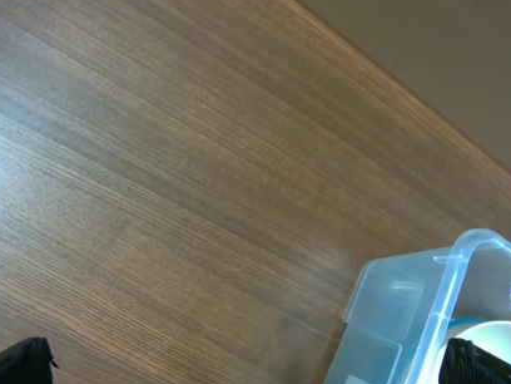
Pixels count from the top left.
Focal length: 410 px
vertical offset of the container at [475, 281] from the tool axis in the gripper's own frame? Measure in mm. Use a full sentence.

The gripper's vertical error to the container at [475, 281], expressed in its own frame, is 128 millimeters down.

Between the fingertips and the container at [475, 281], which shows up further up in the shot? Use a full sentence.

In the shot, the container at [475, 281] appears further up.

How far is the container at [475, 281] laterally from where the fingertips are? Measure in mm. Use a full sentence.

The sideways correction needed to align the end effector with the container at [475, 281] is 190 millimeters to the right.

